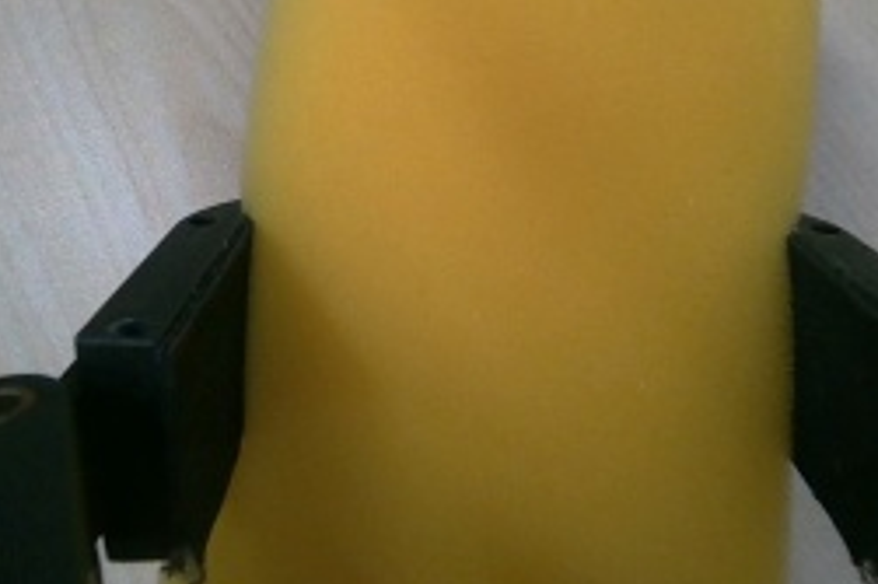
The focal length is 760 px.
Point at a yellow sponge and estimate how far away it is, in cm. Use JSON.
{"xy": [533, 106], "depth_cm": 8.1}
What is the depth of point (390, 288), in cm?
8.1
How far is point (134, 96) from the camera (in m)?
0.14
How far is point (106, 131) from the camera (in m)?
0.14
